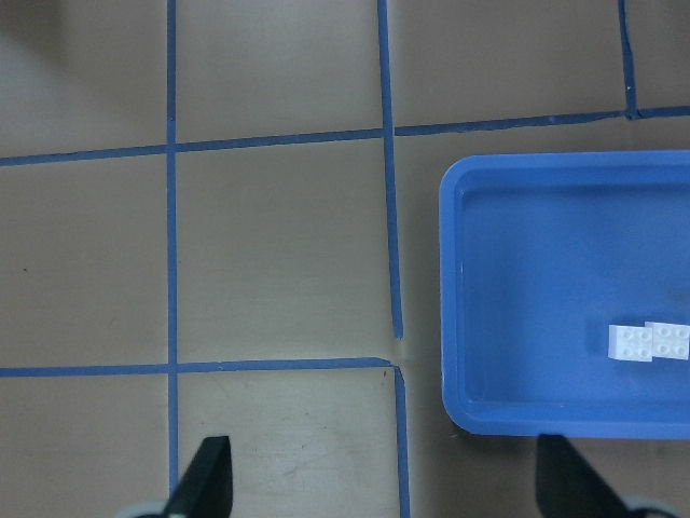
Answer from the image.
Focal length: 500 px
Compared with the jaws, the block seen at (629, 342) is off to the right.
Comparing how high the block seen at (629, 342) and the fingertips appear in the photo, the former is higher.
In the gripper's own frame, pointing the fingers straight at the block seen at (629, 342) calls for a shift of 25.1 cm to the right and 5.1 cm down.
